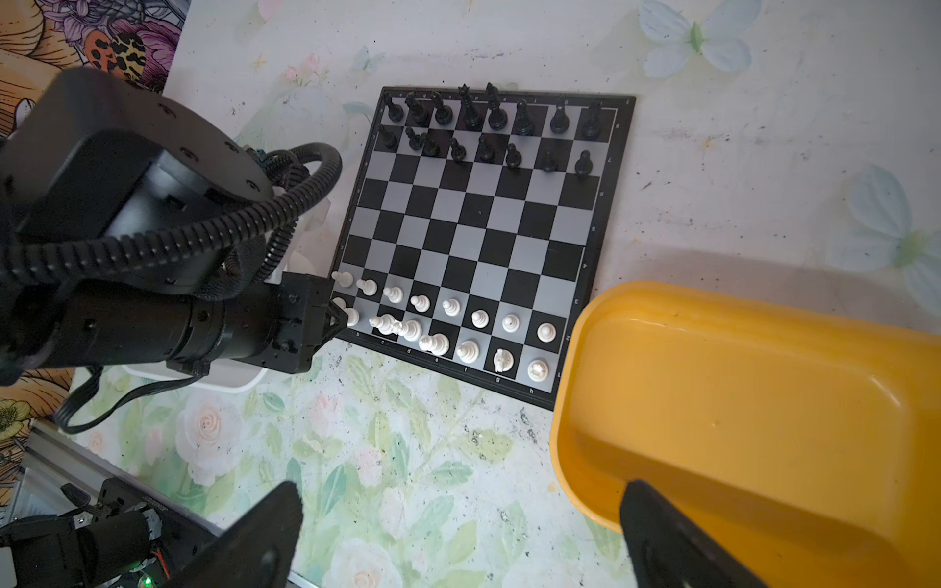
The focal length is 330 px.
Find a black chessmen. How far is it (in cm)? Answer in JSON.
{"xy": [498, 115], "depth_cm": 34.0}
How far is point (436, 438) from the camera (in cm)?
33.5
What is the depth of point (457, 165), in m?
0.35
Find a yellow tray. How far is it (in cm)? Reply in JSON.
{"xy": [769, 409], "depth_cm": 25.8}
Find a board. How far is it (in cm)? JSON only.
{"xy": [482, 233], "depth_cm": 33.4}
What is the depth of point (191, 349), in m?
0.18
